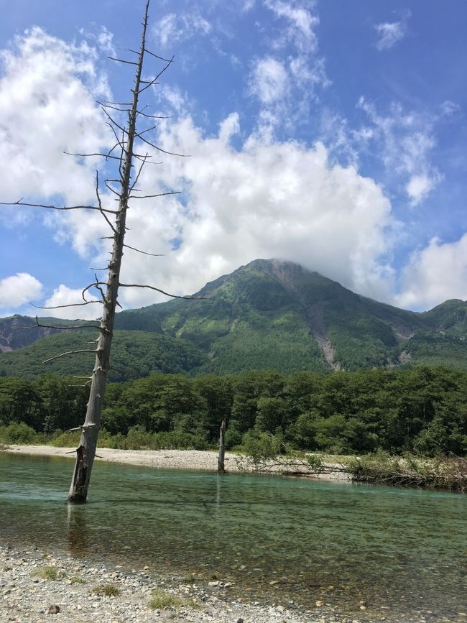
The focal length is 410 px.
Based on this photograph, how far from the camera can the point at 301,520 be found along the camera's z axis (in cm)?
1557

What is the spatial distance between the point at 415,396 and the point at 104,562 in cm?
7102

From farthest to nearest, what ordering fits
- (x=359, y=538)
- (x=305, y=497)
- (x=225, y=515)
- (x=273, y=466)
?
(x=273, y=466)
(x=305, y=497)
(x=225, y=515)
(x=359, y=538)

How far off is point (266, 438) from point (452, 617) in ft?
126

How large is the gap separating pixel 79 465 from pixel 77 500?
1.43 m

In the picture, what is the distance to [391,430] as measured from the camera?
6825 centimetres

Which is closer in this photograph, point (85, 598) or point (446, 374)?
point (85, 598)

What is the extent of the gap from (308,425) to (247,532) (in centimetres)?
5817

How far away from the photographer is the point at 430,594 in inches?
313

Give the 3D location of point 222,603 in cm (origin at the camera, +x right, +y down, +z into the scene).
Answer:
(-18, 481, 682)

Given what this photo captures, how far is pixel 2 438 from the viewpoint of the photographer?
7312cm

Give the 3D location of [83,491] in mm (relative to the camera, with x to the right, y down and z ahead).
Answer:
(-5724, 6863, 15820)

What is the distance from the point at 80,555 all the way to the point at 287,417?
230 feet

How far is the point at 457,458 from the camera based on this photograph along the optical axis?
3378cm

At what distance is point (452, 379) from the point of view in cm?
7544

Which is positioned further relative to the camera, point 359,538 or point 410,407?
point 410,407

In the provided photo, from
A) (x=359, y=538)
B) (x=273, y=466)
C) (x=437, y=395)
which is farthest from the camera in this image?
(x=437, y=395)

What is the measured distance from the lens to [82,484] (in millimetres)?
15656

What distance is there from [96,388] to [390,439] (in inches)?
2511

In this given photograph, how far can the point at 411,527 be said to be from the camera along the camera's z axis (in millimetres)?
15562

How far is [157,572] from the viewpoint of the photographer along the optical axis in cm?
838

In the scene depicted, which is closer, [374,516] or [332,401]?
[374,516]

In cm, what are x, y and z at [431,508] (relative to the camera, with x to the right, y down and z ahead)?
(1015, 1010, 2123)
